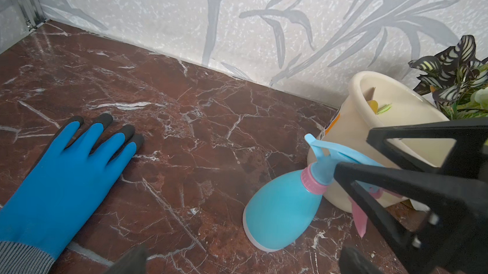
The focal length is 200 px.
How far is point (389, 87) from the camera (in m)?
0.375
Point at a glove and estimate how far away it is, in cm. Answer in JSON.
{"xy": [61, 183], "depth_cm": 24.0}
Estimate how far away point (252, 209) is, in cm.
27.8
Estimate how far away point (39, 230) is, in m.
0.211
